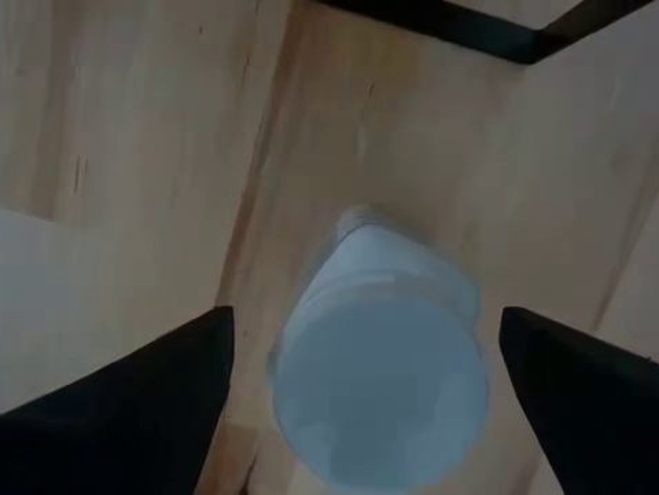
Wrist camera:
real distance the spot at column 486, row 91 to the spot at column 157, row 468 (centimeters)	14.3
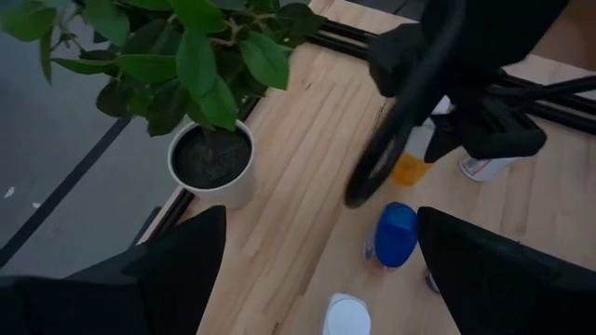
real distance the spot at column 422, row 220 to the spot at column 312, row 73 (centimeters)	64.8
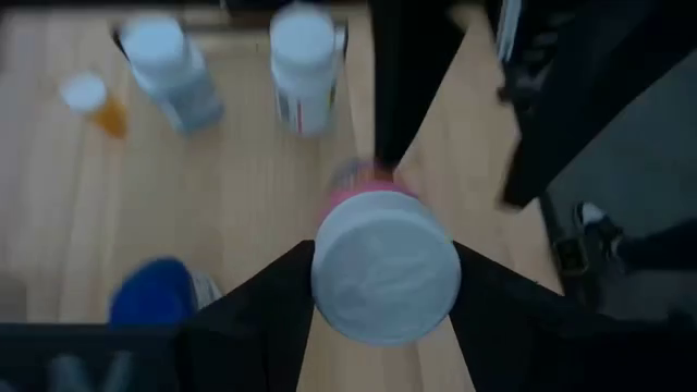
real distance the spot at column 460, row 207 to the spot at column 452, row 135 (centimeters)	10.6
